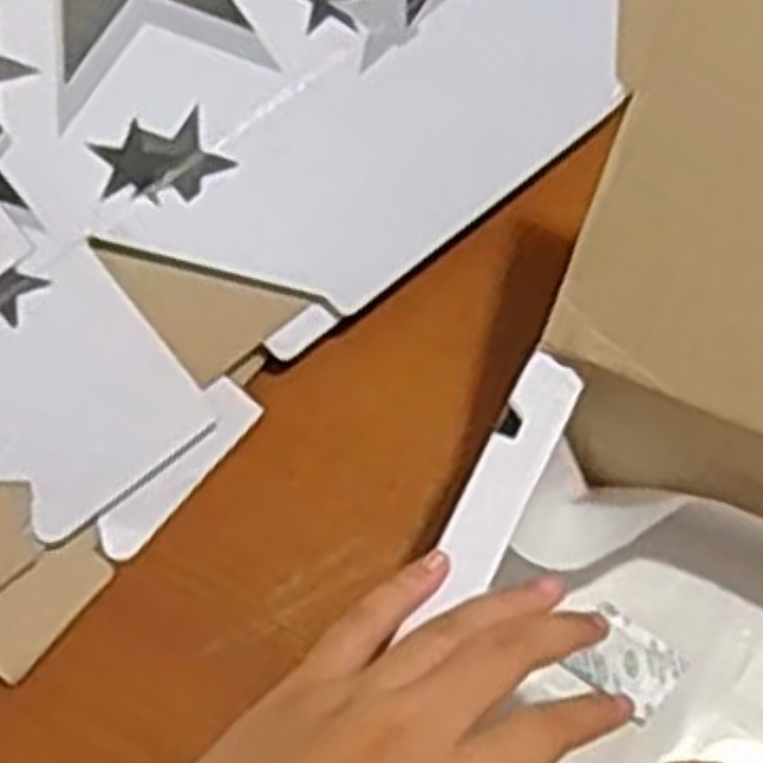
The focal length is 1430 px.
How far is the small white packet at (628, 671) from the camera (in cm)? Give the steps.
Endpoints: (588, 612), (680, 679)
Real span ≈ 4.1 cm
Apparent span = √((680 − 588)² + (679 − 612)²) = 114 px
Distance from the camera = focal length × real span ÷ apparent span = 1430 × 4.1 ÷ 114 = 51.4 cm
